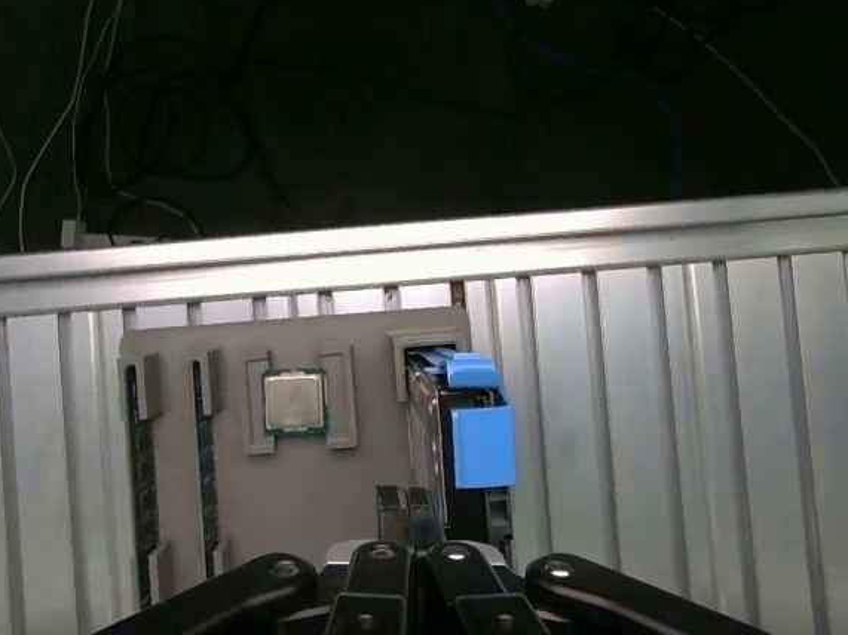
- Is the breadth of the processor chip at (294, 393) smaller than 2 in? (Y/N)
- Y.
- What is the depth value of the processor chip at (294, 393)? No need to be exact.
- 33 cm.
